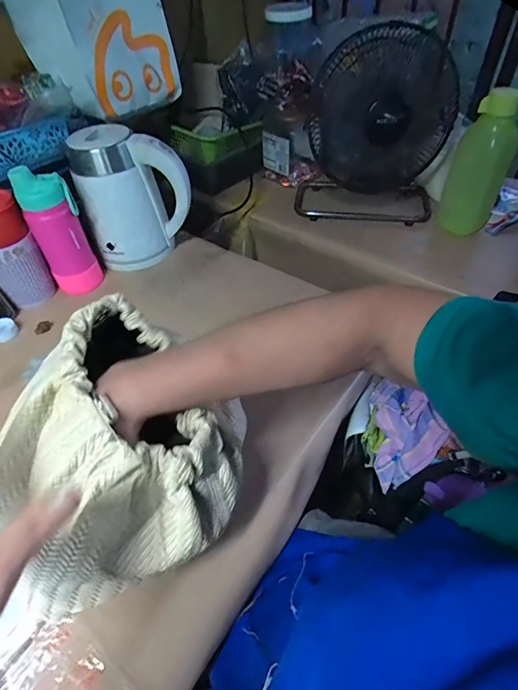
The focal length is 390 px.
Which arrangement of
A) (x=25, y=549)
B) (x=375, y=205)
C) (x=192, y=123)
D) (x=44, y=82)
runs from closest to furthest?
(x=25, y=549)
(x=44, y=82)
(x=375, y=205)
(x=192, y=123)

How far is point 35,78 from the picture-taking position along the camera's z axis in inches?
27.67

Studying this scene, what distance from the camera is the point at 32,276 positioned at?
25.84 inches

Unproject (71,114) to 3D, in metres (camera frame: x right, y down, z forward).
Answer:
(-0.339, -0.417, 0.710)

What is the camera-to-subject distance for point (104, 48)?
681 millimetres

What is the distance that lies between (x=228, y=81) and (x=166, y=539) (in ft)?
3.196

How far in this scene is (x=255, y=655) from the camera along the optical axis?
1.191 feet

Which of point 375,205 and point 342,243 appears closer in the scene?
point 342,243

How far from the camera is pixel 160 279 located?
73.0 centimetres

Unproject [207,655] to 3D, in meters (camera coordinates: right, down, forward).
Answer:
(-0.051, 0.309, 0.390)

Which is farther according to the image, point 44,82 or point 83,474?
point 44,82

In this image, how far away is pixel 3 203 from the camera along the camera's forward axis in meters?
0.595

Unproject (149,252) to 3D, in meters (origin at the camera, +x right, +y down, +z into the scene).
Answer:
(-0.207, -0.176, 0.744)

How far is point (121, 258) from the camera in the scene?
73.0cm

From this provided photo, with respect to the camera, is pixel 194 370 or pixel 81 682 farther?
pixel 81 682

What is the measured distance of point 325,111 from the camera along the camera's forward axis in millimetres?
796

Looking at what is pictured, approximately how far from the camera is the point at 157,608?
1.273 ft

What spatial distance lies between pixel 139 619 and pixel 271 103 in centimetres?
93.0

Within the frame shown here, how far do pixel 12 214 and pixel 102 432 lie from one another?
52.0 cm

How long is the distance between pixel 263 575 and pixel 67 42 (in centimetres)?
84.8

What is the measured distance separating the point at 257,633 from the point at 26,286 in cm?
60.5

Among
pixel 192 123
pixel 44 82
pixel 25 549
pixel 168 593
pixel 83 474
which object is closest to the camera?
pixel 25 549

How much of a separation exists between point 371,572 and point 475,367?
0.156 meters
